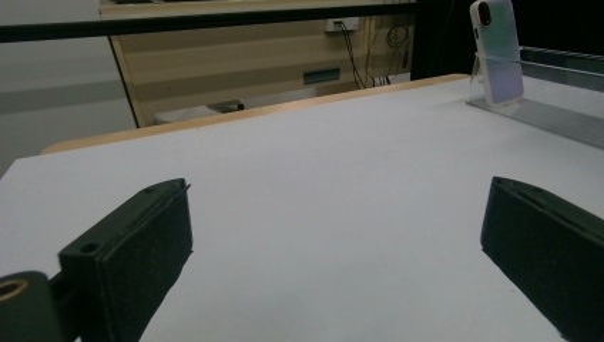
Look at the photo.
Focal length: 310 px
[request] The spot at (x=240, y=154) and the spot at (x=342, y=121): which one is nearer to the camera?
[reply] The spot at (x=240, y=154)
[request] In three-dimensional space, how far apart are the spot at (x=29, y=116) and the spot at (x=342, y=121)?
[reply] ~131.3 cm
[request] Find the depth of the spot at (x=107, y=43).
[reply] ~116.2 cm
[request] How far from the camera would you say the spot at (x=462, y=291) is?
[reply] ~18.0 cm
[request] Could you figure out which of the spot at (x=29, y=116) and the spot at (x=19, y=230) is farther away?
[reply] The spot at (x=29, y=116)
